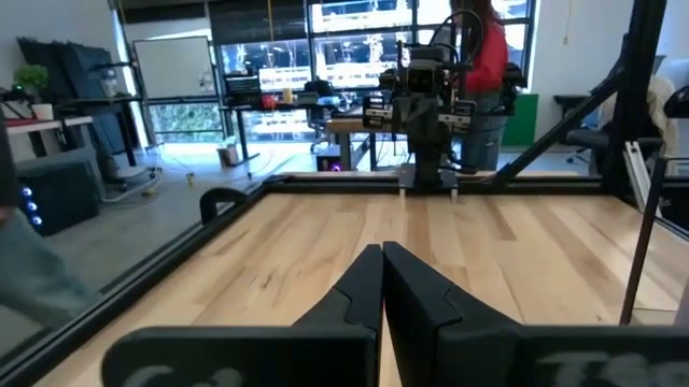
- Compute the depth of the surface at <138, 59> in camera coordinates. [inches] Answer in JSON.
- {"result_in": 170.9}
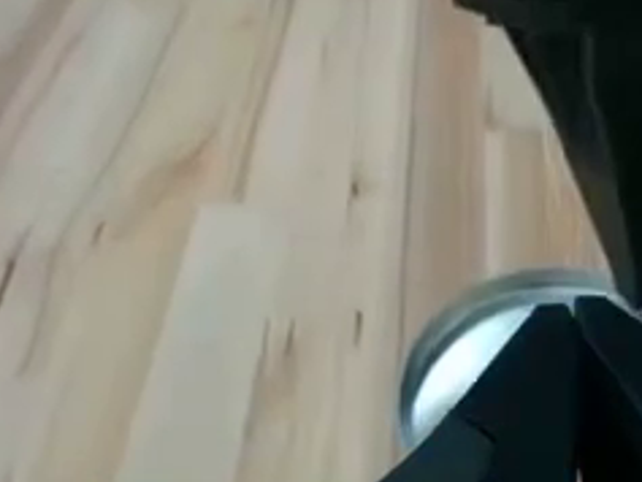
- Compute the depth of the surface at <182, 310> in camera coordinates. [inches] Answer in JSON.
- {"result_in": 14.6}
